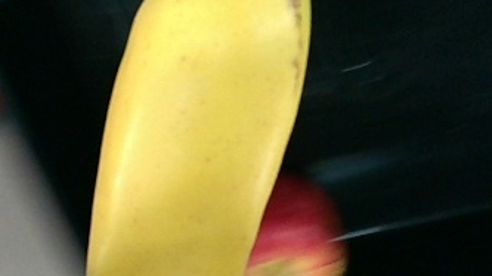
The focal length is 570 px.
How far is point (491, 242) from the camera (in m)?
0.34
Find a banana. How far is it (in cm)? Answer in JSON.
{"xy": [213, 68], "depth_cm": 10.6}
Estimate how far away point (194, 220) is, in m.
0.11
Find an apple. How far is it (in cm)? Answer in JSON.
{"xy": [299, 256], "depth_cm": 30.0}
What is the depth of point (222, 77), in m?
0.11
